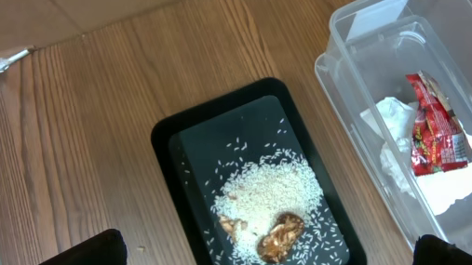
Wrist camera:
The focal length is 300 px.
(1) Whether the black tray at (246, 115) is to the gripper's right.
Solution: no
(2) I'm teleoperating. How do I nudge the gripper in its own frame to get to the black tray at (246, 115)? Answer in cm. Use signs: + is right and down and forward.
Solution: (-3.5, 8.2, 32.4)
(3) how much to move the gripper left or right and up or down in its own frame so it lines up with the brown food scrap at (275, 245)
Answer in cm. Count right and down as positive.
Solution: (0.5, 21.4)
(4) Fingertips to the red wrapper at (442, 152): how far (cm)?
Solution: 33.5
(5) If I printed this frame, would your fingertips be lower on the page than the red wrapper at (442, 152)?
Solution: yes
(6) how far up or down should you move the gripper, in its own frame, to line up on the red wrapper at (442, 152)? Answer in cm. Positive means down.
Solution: 9.9
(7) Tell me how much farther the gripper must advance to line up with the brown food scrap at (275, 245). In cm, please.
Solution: 21.2
